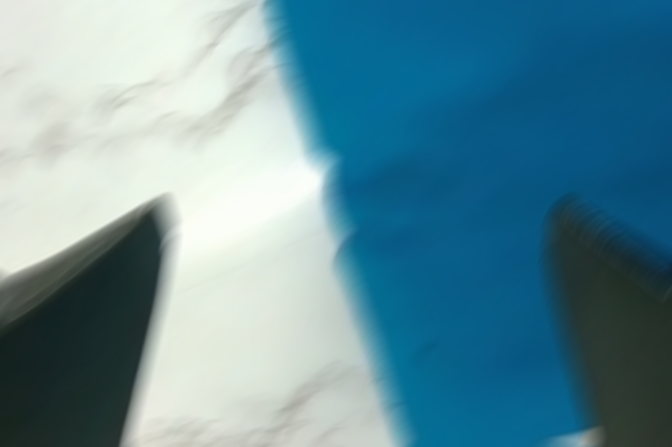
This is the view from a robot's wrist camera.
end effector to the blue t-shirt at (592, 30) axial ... 7.9cm
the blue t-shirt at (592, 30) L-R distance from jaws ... 7.3cm right
